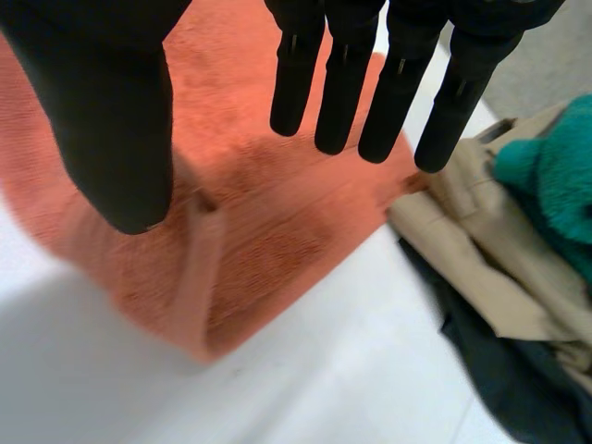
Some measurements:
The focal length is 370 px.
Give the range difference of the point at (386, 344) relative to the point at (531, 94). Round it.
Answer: roughly -30 cm
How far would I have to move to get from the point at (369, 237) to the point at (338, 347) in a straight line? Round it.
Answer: roughly 10 cm
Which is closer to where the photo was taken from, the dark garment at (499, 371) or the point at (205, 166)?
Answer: the point at (205, 166)
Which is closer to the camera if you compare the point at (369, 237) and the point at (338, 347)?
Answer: the point at (338, 347)
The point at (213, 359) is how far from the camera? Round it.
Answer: roughly 19 cm
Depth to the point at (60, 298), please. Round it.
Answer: roughly 16 cm
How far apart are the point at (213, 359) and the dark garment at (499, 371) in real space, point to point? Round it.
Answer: roughly 22 cm
